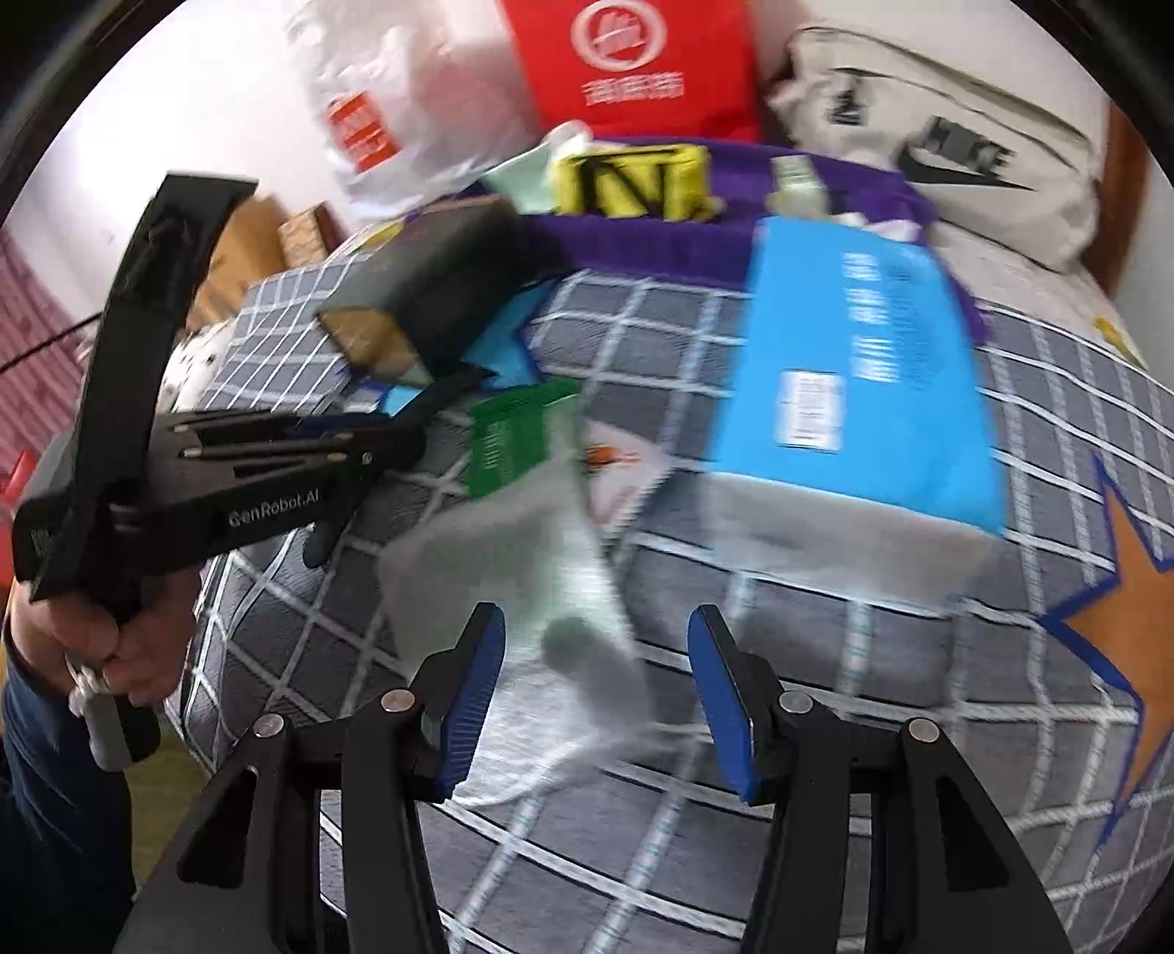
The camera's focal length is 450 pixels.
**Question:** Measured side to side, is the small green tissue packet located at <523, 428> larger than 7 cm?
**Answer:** No

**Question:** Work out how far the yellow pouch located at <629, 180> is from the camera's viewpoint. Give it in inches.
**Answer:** The camera is 10.0 in from the yellow pouch located at <629, 180>.

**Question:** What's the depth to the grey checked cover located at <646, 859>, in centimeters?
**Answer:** About 10.4 cm.

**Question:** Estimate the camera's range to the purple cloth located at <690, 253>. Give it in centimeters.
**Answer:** Depth: 22.0 cm.

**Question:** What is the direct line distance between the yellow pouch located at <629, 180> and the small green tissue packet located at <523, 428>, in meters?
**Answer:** ~0.204 m

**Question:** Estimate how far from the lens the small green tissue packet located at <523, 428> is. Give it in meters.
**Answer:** It's about 0.196 m away.

